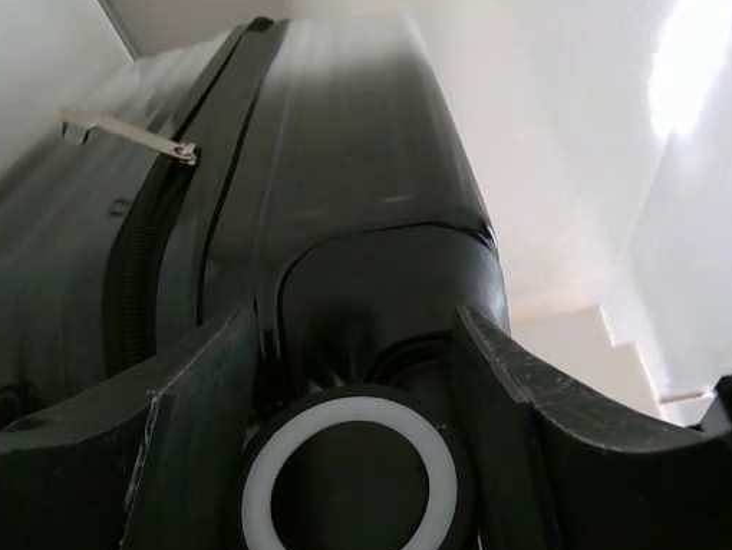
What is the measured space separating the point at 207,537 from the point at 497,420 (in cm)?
5.8

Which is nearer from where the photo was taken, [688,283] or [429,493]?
[429,493]

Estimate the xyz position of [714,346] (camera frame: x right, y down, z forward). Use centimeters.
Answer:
(82.1, 16.9, 130.0)

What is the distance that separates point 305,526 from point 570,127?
63.3 cm

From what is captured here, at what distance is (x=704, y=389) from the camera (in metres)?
1.580

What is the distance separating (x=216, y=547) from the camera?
0.363ft

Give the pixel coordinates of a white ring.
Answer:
(349, 486)

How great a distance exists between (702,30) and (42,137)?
23.74 inches

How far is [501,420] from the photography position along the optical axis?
9.4 centimetres

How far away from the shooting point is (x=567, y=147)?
0.677m

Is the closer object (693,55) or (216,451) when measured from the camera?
(216,451)

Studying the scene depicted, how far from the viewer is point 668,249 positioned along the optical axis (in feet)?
2.965

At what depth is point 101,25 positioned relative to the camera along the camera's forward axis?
1.413 ft

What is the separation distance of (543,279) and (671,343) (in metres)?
0.524

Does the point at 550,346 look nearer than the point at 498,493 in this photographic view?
No

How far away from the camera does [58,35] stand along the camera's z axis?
14.58 inches

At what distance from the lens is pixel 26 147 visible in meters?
0.321

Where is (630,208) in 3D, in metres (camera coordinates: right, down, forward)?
(0.384, -0.096, 0.799)
